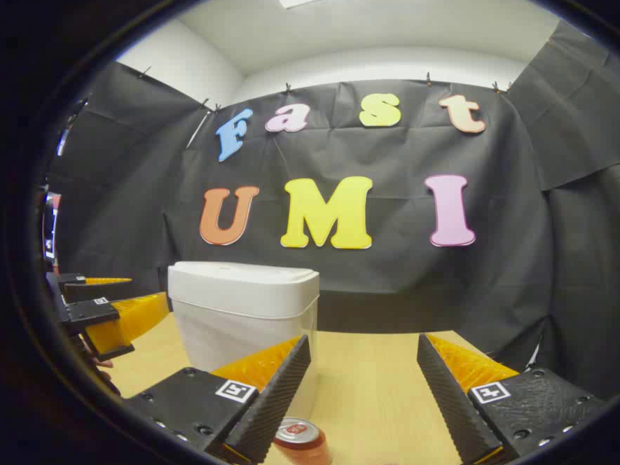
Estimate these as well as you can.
sensor-to-spot at <223, 359> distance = 24.6 centimeters
more distant of the spot at <337, 160> / the bin at pixel <244, 317> = the spot at <337, 160>
lens-to-spot at <416, 106> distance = 80.6 centimeters
the spot at <193, 214> camera range = 108.4 centimeters
Euclidean the bin at pixel <244, 317>–the spot at <193, 214> = 103.9 centimeters
spatial distance the spot at <337, 160> to the spot at <543, 333> = 123.7 centimeters
depth to the spot at <317, 228> = 86.9 centimeters
sensor-to-spot at <543, 333> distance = 41.5 centimeters
